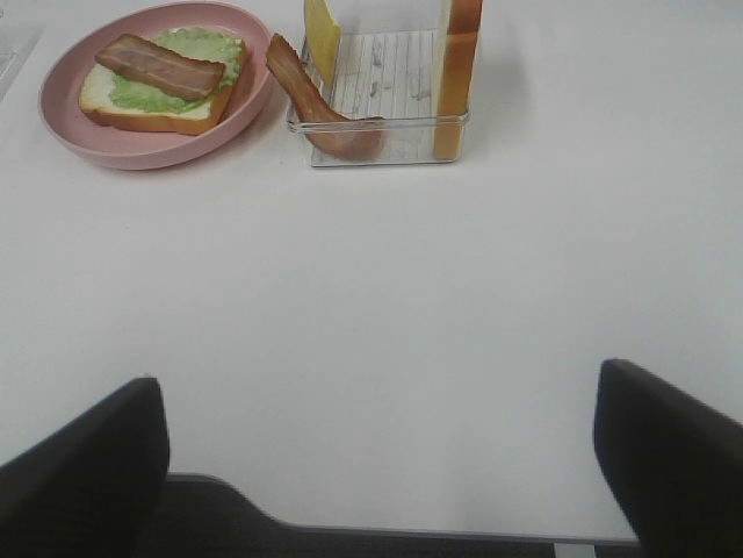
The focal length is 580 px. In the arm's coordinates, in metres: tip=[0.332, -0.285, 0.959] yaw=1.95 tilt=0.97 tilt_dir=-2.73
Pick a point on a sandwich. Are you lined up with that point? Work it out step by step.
Sandwich: at (171, 81)
Where the gripper would land if lowered vertically: below the picture
Gap right in the picture ≈ -0.171 m
Gap up in the picture ≈ 0.360 m
Picture right, in the arm's axes = (cos(yaw), sin(yaw)) = (cos(1.95), sin(1.95)) = (-0.370, 0.929)
Picture up, in the arm's axes = (-sin(yaw), cos(yaw)) = (-0.929, -0.370)
Move = gap right × picture right + gap up × picture up = -0.171 × (-0.370, 0.929) + 0.360 × (-0.929, -0.370) = (-0.271, -0.292) m
Goal = tip + move = (0.332, -0.285) + (-0.271, -0.292) = (0.061, -0.577) m
Distance to move = √((-0.271)² + (-0.292)²) = 0.398 m
Lined up (within 0.02 m)? 0.398 ≥ 0.02, so no
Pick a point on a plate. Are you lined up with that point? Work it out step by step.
Plate: at (107, 145)
Where the gripper would land if lowered vertically: below the picture
Gap right in the picture ≈ -0.225 m
Gap up in the picture ≈ 0.314 m
Picture right, in the arm's axes = (cos(yaw), sin(yaw)) = (cos(1.95), sin(1.95)) = (-0.370, 0.929)
Picture up, in the arm's axes = (-sin(yaw), cos(yaw)) = (-0.929, -0.370)
Move = gap right × picture right + gap up × picture up = -0.225 × (-0.370, 0.929) + 0.314 × (-0.929, -0.370) = (-0.208, -0.325) m
Goal = tip + move = (0.332, -0.285) + (-0.208, -0.325) = (0.124, -0.610) m
Distance to move = √((-0.208)² + (-0.325)²) = 0.386 m
Lined up (within 0.02 m)? 0.386 ≥ 0.02, so no
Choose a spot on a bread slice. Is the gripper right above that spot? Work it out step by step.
Bread slice: at (192, 122)
Where the gripper would land if lowered vertically: below the picture
Gap right in the picture ≈ -0.147 m
Gap up in the picture ≈ 0.316 m
Picture right, in the arm's axes = (cos(yaw), sin(yaw)) = (cos(1.95), sin(1.95)) = (-0.370, 0.929)
Picture up, in the arm's axes = (-sin(yaw), cos(yaw)) = (-0.929, -0.370)
Move = gap right × picture right + gap up × picture up = -0.147 × (-0.370, 0.929) + 0.316 × (-0.929, -0.370) = (-0.239, -0.253) m
Goal = tip + move = (0.332, -0.285) + (-0.239, -0.253) = (0.093, -0.538) m
Distance to move = √((-0.239)² + (-0.253)²) = 0.348 m
Lined up (within 0.02 m)? 0.348 ≥ 0.02, so no
